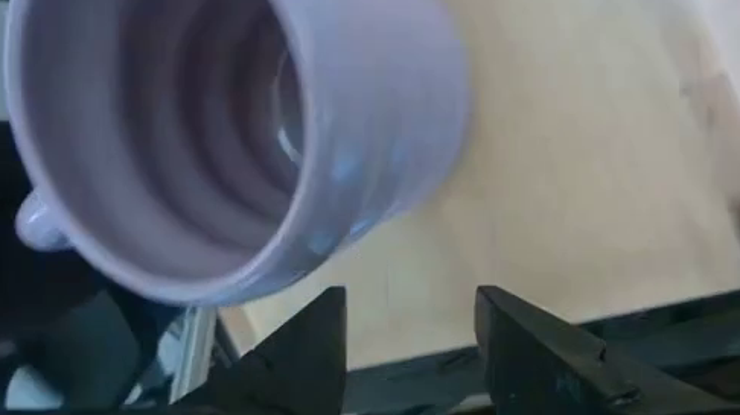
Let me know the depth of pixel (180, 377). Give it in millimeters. About 400 millimeters.
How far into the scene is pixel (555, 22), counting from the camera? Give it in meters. Somewhere near 0.154 meters.
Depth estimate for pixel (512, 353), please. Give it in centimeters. That's 8.4 centimeters.
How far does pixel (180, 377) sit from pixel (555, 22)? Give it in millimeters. I get 381 millimeters.
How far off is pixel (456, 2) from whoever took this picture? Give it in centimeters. 16.4 centimeters.
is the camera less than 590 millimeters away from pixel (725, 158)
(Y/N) Y
